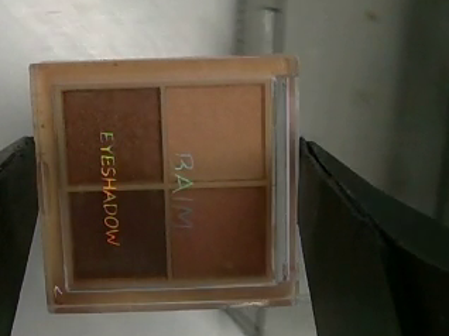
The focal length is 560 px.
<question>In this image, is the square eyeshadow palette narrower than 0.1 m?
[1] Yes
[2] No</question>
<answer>[1] Yes</answer>
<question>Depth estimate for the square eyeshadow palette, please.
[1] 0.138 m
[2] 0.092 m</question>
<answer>[1] 0.138 m</answer>
